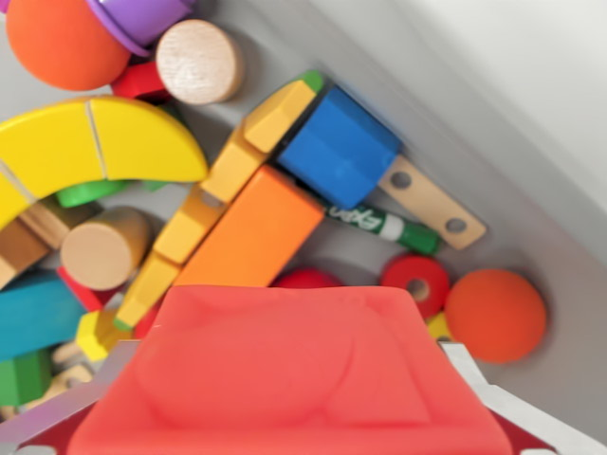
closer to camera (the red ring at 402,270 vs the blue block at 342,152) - the blue block
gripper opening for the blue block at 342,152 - 0.051 metres
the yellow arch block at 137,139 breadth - 0.048 metres
